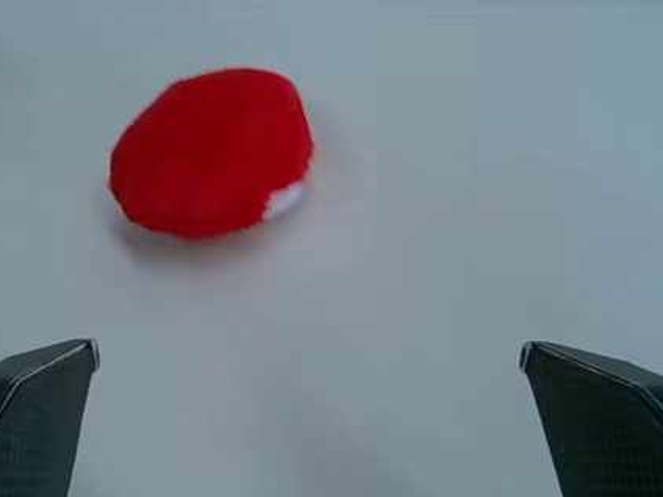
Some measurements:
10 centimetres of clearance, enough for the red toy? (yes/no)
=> yes
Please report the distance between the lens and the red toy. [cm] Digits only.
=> 18.6
